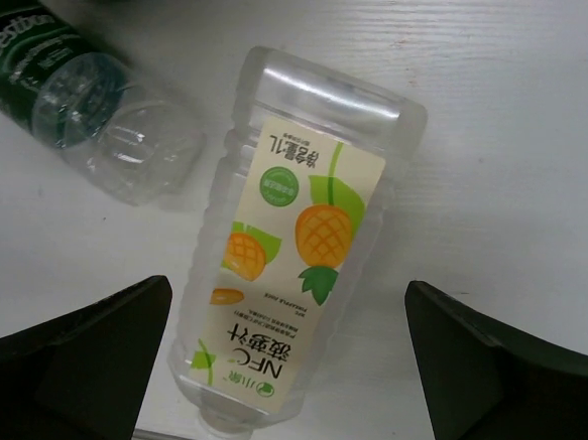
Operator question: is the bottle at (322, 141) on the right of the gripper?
Yes.
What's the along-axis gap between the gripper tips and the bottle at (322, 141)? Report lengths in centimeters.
4.8
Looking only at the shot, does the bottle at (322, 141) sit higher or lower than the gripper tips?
Higher.
